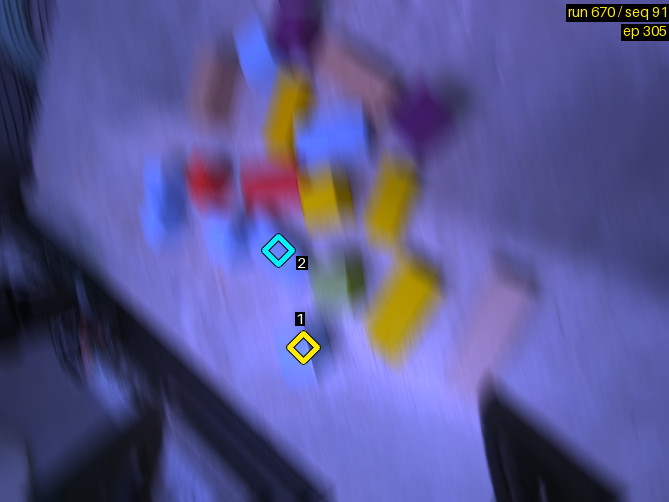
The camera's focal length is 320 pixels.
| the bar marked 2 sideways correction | 32mm left |
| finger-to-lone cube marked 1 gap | 146mm |
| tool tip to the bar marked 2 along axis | 167mm |
